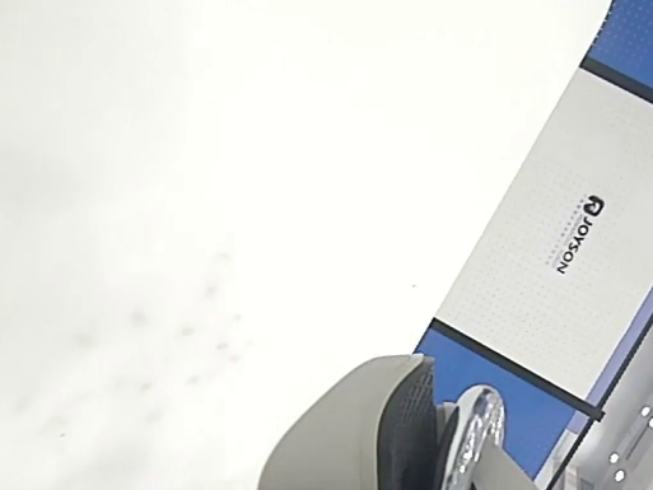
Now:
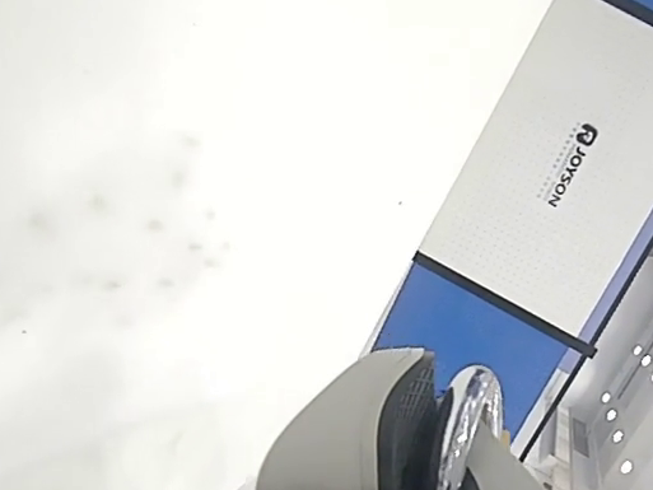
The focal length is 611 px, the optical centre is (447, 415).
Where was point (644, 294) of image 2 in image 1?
[652, 356]
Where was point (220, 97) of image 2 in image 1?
[253, 215]
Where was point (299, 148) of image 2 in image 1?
[322, 249]
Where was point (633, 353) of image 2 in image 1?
[641, 414]
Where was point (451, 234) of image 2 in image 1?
[464, 300]
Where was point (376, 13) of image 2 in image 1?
[396, 129]
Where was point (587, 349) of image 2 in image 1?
[594, 412]
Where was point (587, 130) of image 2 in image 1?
[594, 201]
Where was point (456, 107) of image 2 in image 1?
[468, 197]
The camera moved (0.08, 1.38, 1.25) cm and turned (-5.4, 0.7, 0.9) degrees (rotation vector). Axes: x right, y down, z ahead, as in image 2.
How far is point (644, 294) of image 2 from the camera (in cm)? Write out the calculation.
Match in image 1: (652, 356)
Lens distortion: small
With the camera's turn undone = (652, 356) rotated by (5.4, -0.7, -0.9) degrees = (645, 294)
Parallax in x = 645 - 644 = 1 px, too small to triangulate
Estimated depth ≈ 1180.0 cm
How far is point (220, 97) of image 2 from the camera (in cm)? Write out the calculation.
Match in image 1: (253, 215)
Lens distortion: too large to triangulate
Estimated depth ≈ 20.0 cm
